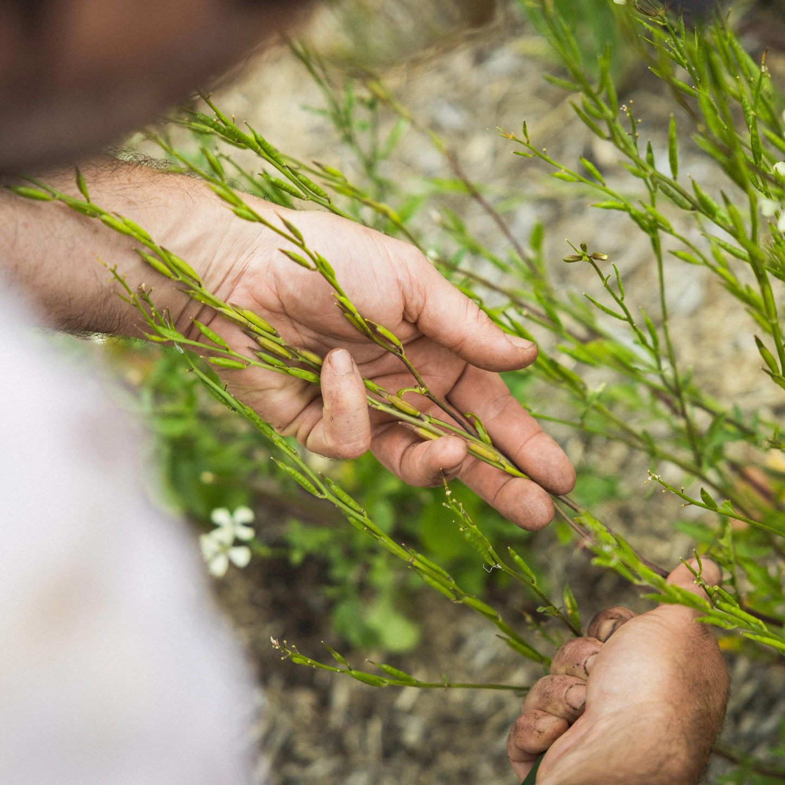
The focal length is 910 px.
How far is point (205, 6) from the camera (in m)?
0.362
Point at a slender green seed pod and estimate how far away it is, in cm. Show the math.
Location: (673, 149)
Edge pixels: (671, 114), (674, 179)
Apparent span = sqrt((674 - 671)^2 + (179 - 114)^2) = 65 px
Real span ≈ 3.0 cm
Distance = focal length * real span / apparent span = 910 * 3.0 / 65 = 42.0 cm
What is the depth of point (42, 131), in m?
0.392
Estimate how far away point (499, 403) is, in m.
0.562
